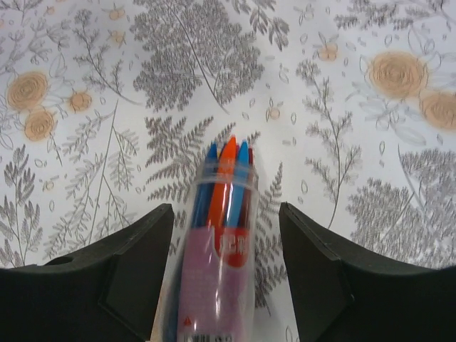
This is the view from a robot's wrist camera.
<question>Are my fingertips within 80 millimetres of the floral table cover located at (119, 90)? (yes/no)</question>
<answer>No</answer>
